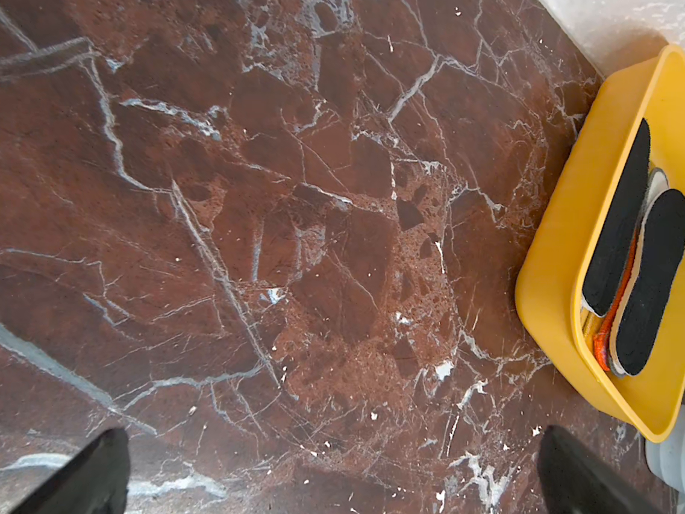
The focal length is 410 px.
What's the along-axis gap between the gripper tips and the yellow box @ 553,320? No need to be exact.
8 inches
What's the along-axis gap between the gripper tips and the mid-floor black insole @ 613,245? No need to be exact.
12 inches
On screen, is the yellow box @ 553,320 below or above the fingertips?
above
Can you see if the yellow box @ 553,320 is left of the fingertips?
no
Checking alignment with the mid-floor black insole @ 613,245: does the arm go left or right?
right
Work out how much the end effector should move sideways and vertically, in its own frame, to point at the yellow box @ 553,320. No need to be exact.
7 inches right / 6 inches down
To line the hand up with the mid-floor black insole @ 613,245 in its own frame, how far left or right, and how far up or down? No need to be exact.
11 inches right / 5 inches down
